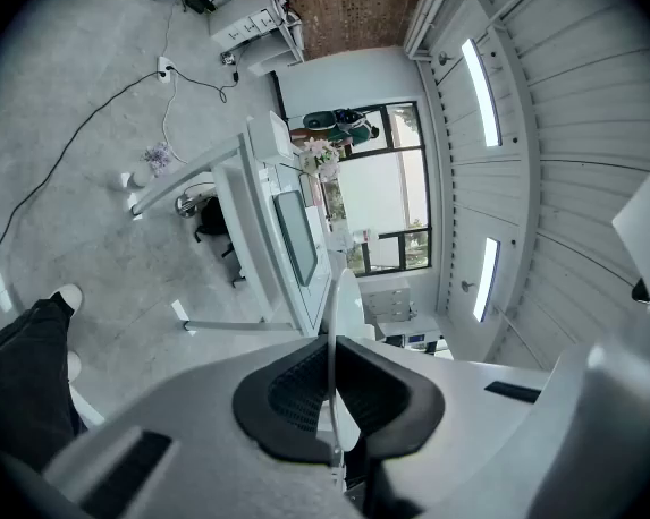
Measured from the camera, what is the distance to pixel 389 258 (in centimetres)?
379.4

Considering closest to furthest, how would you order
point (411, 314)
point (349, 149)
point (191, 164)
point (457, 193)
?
point (191, 164), point (457, 193), point (349, 149), point (411, 314)

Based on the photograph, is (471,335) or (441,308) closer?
(471,335)

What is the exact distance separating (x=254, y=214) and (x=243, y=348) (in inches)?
48.50

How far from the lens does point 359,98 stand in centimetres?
233.1

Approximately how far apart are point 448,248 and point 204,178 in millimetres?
4039

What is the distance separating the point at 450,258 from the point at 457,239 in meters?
0.52

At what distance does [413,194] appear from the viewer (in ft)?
10.30

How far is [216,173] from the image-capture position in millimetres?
499

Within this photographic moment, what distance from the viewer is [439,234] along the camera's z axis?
3.14 metres

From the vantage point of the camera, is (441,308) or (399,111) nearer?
(399,111)

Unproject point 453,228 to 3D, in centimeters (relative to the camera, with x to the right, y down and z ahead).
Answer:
(256.5, -60.7, 290.2)

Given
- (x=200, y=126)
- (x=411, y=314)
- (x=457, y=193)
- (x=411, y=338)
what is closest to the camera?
(x=200, y=126)

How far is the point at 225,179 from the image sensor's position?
534 millimetres

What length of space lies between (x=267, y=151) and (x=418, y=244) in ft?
12.63

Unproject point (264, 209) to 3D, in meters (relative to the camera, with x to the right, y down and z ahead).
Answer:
(-0.167, -0.139, 0.449)

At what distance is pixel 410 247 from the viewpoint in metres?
3.59

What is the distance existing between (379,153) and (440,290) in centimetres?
330.7

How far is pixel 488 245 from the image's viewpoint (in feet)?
4.95

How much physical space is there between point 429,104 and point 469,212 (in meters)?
2.08

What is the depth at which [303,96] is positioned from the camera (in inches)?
95.33

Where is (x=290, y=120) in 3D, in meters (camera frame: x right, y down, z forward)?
(-0.661, -2.609, 2.641)

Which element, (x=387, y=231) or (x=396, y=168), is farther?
(x=387, y=231)
